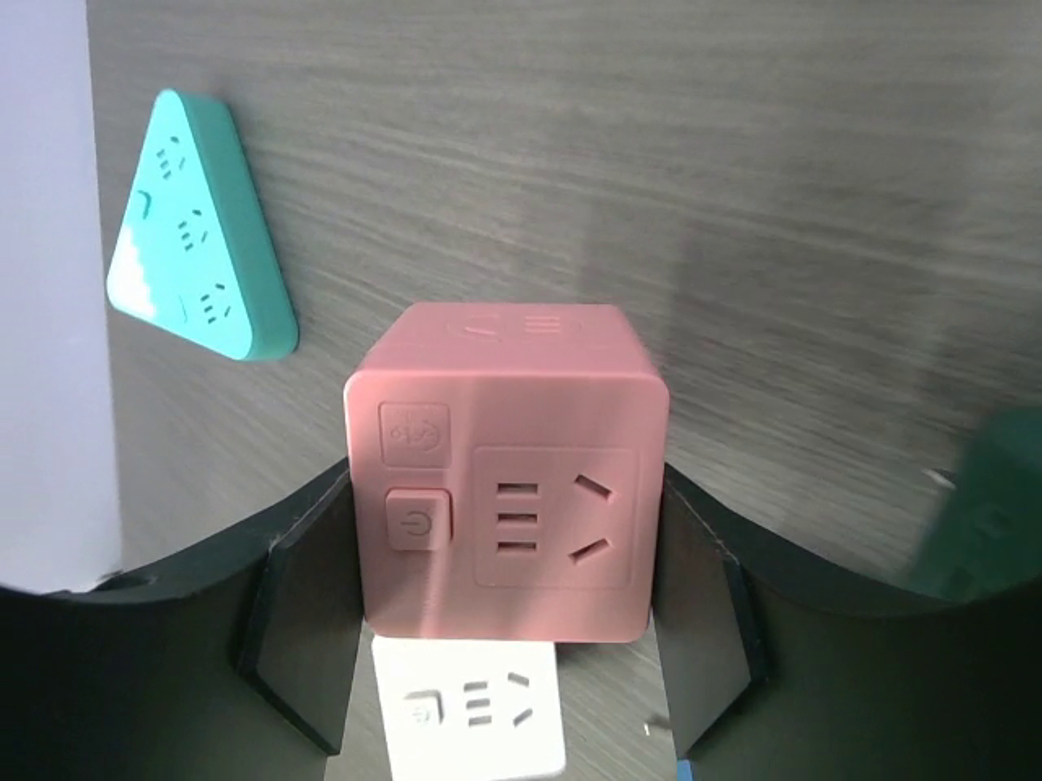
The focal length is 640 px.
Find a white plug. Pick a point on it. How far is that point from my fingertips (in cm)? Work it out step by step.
Where the fingertips would meet: at (511, 466), depth ~ 14.9 cm
White plug: at (472, 706), depth ~ 20.6 cm
Ahead = object depth - fingertip depth = 20.6 - 14.9 = 5.7 cm
Right of the fingertips ~ -1.4 cm
Down from the fingertips ~ 8.5 cm
Distance = sqrt(ahead**2 + right**2 + down**2) = sqrt(5.7**2 + (-1.4)**2 + 8.5**2) = 10.3 cm
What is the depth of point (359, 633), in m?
0.125
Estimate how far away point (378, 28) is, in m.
0.264
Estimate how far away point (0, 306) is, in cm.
51.8
